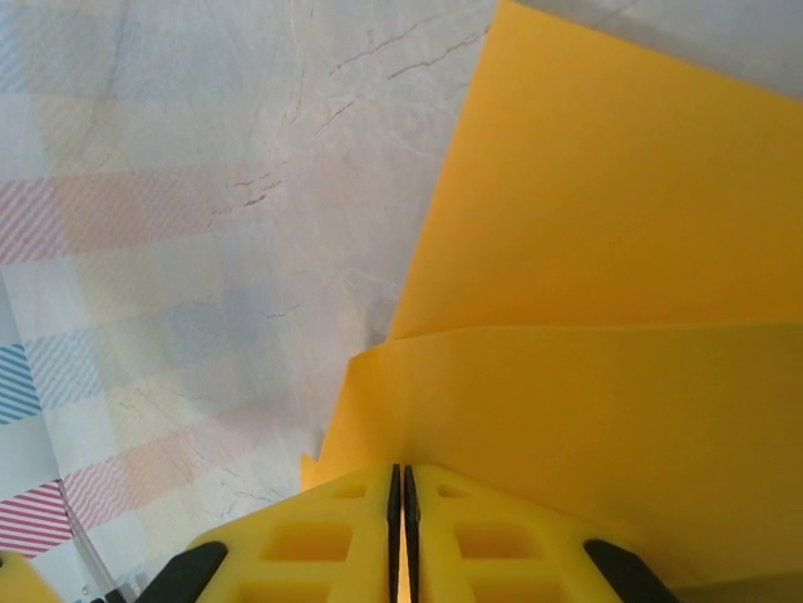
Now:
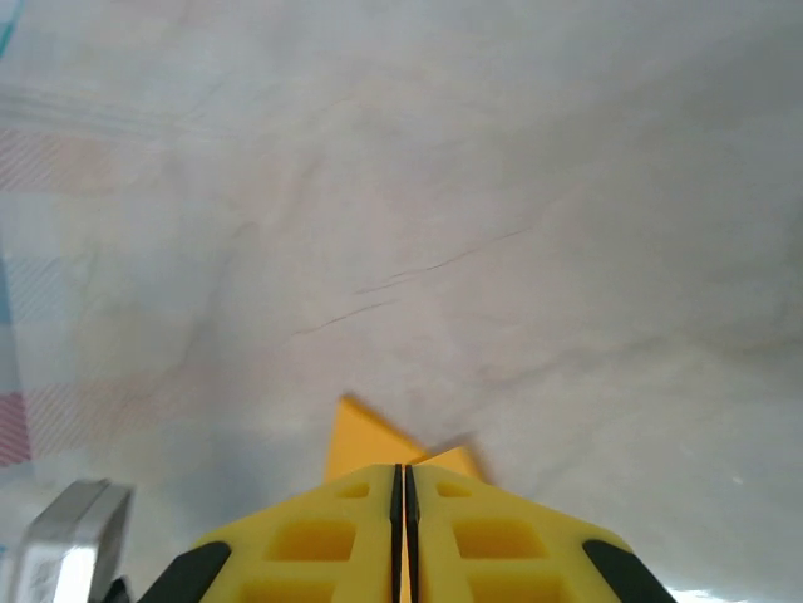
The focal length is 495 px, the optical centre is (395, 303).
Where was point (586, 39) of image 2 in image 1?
out of view
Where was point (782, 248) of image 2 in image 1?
out of view
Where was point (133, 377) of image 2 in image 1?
[59, 118]
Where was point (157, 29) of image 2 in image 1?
out of view
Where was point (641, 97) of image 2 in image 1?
out of view
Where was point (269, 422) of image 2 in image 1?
[268, 150]
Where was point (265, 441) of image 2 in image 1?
[260, 195]
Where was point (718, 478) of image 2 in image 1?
out of view
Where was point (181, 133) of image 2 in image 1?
out of view
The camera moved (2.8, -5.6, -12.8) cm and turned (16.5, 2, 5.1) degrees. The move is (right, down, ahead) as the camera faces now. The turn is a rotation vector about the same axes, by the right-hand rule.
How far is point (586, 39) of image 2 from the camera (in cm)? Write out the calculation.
Same point in image 1: out of view, so can't triangulate
Depth by eye ≈ 12.3 cm
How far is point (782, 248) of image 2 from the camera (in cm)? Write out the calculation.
Same point in image 1: out of view, so can't triangulate
Depth by eye ≈ 10.1 cm
